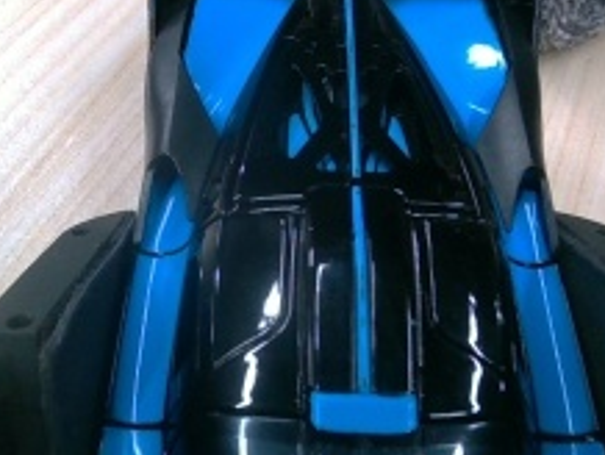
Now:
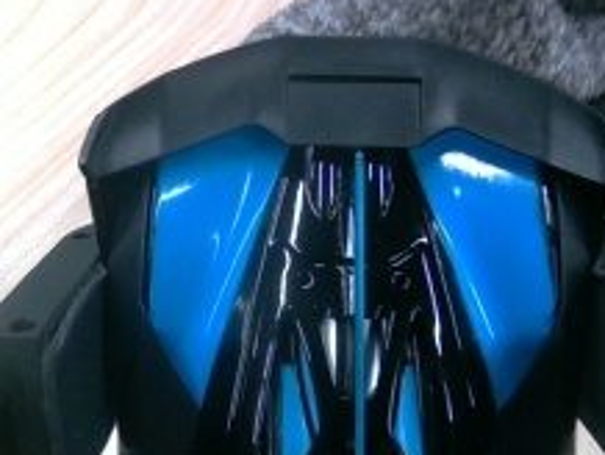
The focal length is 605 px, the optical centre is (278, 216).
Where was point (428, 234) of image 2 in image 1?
moved
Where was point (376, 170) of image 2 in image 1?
moved
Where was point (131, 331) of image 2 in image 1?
moved
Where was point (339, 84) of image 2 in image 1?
moved
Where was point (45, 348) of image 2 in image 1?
on the gripper
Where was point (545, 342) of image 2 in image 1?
moved
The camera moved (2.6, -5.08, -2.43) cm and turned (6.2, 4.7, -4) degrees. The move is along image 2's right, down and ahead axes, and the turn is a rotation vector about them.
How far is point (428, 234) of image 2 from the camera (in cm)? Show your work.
Match in image 1: it moved, so can't triangulate
Depth ~ 7.4 cm
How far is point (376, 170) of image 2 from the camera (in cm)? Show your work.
Match in image 1: it moved, so can't triangulate
Depth ~ 7.5 cm
